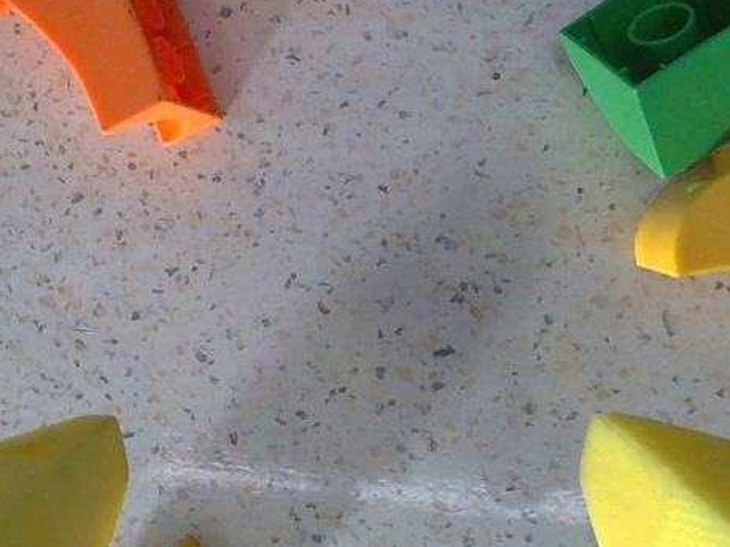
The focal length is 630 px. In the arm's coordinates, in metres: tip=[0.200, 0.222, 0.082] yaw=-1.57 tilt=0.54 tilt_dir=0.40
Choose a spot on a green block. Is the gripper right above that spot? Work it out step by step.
Green block: at (681, 58)
Going straight down, the gripper lands at: (413, 355)
Error right in the image ~ 0.057 m
Error up in the image ~ 0.065 m
Image right, in the arm's axes = (cos(yaw), sin(yaw)) = (cos(-1.57), sin(-1.57)) = (0.001, -1.000)
Image up, in the arm's axes = (-sin(yaw), cos(yaw)) = (1.000, 0.001)
Move = error right * image right + error up * image up = 0.057 * (0.001, -1.000) + 0.065 * (1.000, 0.001) = (0.065, -0.057) m
New position = tip + move = (0.200, 0.222) + (0.065, -0.057) = (0.265, 0.165) m
Distance to move = sqrt(0.065**2 + (-0.057)**2) = 0.086 m
Lined up (within 0.02 m)? 0.086 >= 0.02, so no
